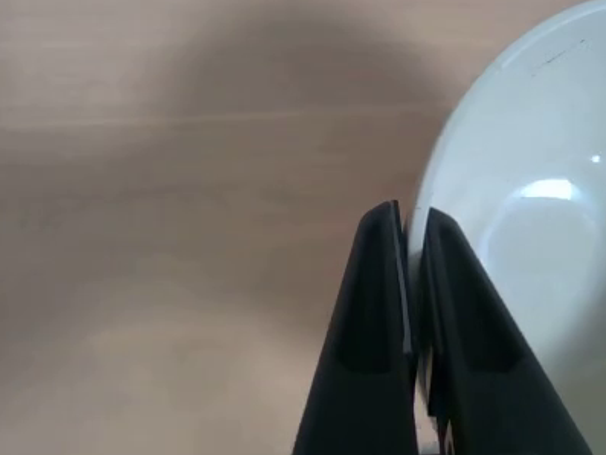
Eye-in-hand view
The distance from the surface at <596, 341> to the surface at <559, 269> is 3.2 cm.
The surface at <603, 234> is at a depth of 17.1 cm.
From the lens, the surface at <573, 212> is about 17.1 cm away.
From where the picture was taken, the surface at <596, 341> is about 17.3 cm away.
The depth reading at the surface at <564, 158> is 16.2 cm.
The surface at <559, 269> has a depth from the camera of 17.3 cm.
